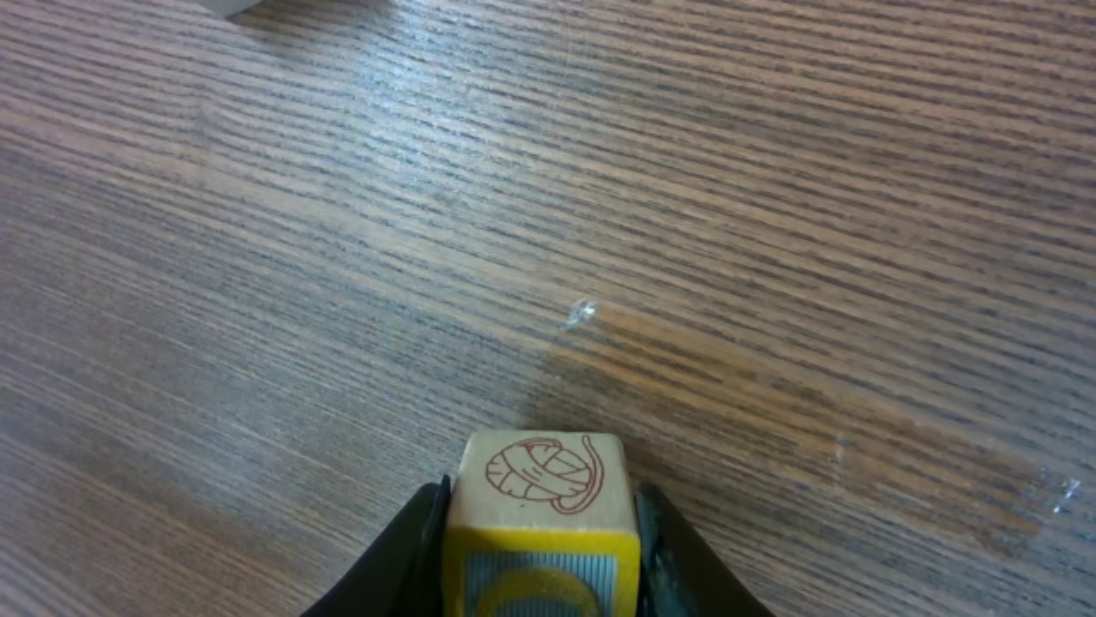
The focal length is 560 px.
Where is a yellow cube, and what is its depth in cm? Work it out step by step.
Position in the image: (542, 530)
Edges: (446, 524), (636, 524)
Size in the image = 636 − 446 = 190 px
Real size ≈ 2.7 cm
Distance = focal length × real size ÷ size in the image = 560 × 2.7 ÷ 190 = 8.0 cm
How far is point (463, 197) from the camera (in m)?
0.117
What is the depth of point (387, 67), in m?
0.119
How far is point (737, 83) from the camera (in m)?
0.100
